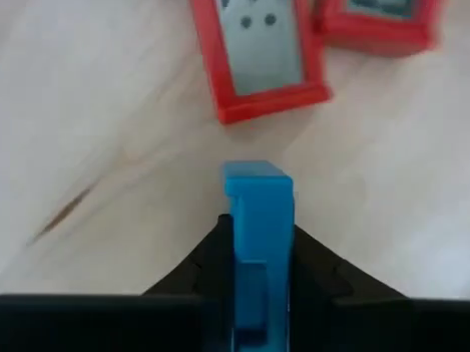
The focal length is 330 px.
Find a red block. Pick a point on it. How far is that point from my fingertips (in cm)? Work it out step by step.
Where the fingertips would meet: pixel (251, 231), depth ≈ 11.0 cm
Red block: pixel (384, 27), depth ≈ 9.7 cm
Ahead = object depth − fingertip depth = 9.7 − 11.0 = -1.3 cm
Right of the fingertips ≈ 3.9 cm
Down from the fingertips ≈ -6.3 cm
Distance = √(ahead² + right² + down²) = √((-1.3)² + 3.9² + (-6.3)²) = 7.5 cm
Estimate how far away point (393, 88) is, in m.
0.114
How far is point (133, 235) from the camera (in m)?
0.117
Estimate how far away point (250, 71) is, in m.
0.099
